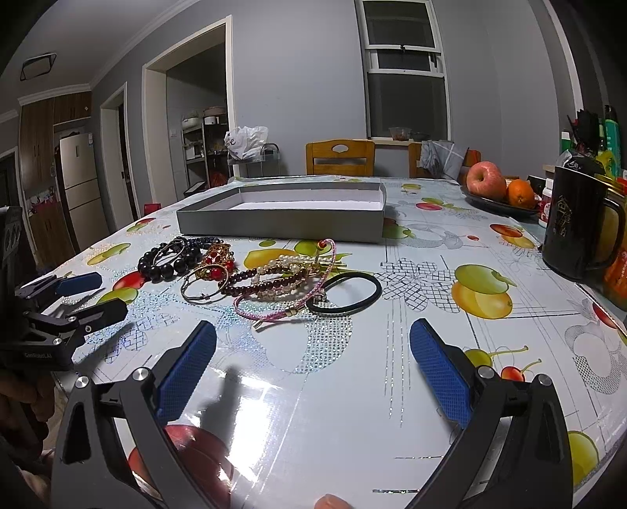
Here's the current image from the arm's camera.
Between the surface at (159, 136) and the surface at (265, 395), which is further from where the shot was taken?
the surface at (159, 136)

Find the distance between the surface at (515, 281) and the camera.
around 0.166 metres

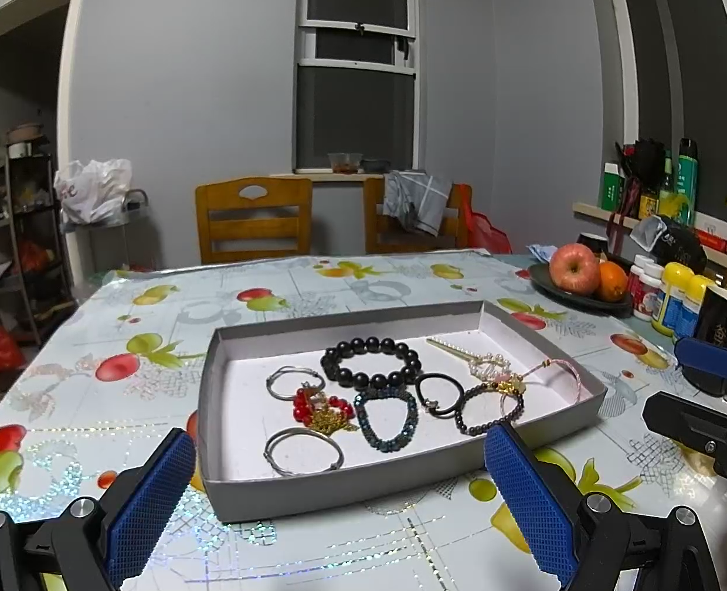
Between the surface at (618, 452) and the surface at (364, 493), which is further from where the shot was taken?
the surface at (618, 452)

Find the distance between the surface at (403, 575) and the camera.
around 0.140 metres

